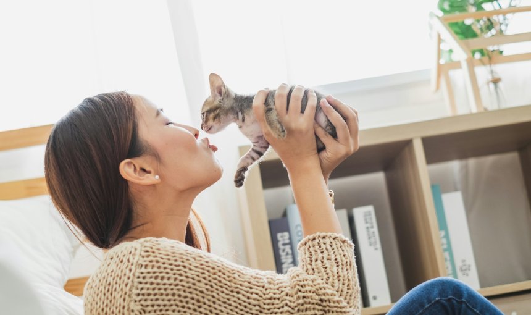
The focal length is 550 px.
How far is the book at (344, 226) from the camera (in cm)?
146.0
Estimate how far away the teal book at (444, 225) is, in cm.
144.1
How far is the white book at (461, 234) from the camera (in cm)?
146.3
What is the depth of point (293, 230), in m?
1.422
